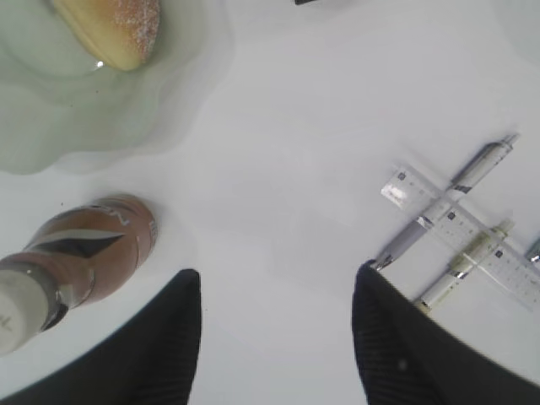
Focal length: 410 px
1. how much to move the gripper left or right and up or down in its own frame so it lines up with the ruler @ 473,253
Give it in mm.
155 mm right; 91 mm down
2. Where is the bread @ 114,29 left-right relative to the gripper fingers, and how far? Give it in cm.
9.4 cm left
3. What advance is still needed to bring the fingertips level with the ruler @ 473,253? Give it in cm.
18.6 cm
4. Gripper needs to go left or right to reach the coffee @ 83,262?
Left
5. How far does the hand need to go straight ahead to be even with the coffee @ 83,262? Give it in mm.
81 mm
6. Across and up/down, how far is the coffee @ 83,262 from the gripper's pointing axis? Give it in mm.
97 mm left; 37 mm down
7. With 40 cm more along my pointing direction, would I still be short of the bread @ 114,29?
No
